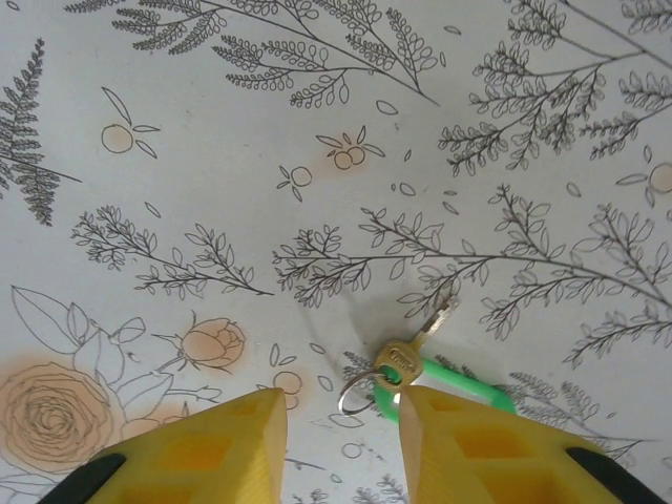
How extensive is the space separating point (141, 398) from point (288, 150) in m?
0.090

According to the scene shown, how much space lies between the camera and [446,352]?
130mm

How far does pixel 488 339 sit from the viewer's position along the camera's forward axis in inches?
5.09

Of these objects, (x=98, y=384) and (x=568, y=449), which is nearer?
(x=568, y=449)

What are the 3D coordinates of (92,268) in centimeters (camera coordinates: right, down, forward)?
(-7.3, 0.5, 12.0)

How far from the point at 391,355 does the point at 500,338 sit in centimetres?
3.6

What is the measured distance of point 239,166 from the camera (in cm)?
11.6

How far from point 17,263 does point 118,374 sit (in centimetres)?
4.4

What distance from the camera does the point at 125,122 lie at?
0.113 m

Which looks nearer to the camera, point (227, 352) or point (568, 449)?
point (568, 449)

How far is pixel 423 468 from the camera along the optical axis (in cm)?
7.2

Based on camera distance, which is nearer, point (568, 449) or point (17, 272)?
point (568, 449)

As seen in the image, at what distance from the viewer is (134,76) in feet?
0.363

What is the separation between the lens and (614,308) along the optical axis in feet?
0.424

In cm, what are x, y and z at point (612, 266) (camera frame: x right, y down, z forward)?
(8.5, 0.5, 12.6)

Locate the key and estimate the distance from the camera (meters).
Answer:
(398, 376), 0.125 meters

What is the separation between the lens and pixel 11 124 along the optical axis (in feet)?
0.366

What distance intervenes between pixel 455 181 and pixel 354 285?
43 mm
